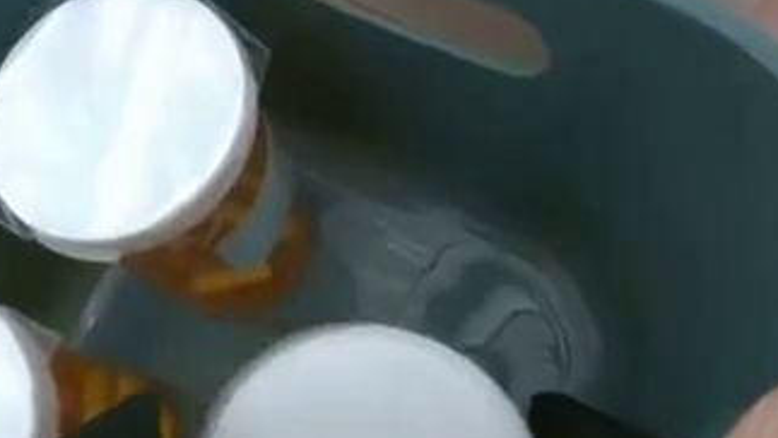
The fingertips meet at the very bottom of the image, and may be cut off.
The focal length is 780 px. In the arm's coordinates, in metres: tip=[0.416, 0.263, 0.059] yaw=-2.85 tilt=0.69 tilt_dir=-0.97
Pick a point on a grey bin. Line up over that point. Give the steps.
Grey bin: pixel (670, 157)
Going straight down, the gripper lands at: (350, 432)
Gap right in the image: about 0.047 m
Gap up in the image: about 0.037 m
Image right, in the arm's axes = (cos(yaw), sin(yaw)) = (cos(-2.85), sin(-2.85)) = (-0.958, -0.287)
Image up, in the arm's axes = (-sin(yaw), cos(yaw)) = (0.287, -0.958)
Move = gap right * image right + gap up * image up = 0.047 * (-0.958, -0.287) + 0.037 * (0.287, -0.958) = (-0.034, -0.049) m
New position = tip + move = (0.416, 0.263) + (-0.034, -0.049) = (0.382, 0.214) m
Distance to move = sqrt((-0.034)^2 + (-0.049)^2) = 0.060 m
Lined up before the move (within 0.02 m)? 0.060 >= 0.02, so no
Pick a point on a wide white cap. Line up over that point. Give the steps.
Wide white cap: pixel (119, 109)
Going straight down, the gripper lands at: (350, 432)
Gap right in the image: about -0.032 m
Gap up in the image: about 0.048 m
Image right, in the arm's axes = (cos(yaw), sin(yaw)) = (cos(-2.85), sin(-2.85)) = (-0.958, -0.287)
Image up, in the arm's axes = (-sin(yaw), cos(yaw)) = (0.287, -0.958)
Move = gap right * image right + gap up * image up = -0.032 * (-0.958, -0.287) + 0.048 * (0.287, -0.958) = (0.044, -0.037) m
New position = tip + move = (0.416, 0.263) + (0.044, -0.037) = (0.460, 0.226) m
Distance to move = sqrt(0.044^2 + (-0.037)^2) = 0.057 m
Lined up before the move (within 0.02 m)? 0.057 >= 0.02, so no
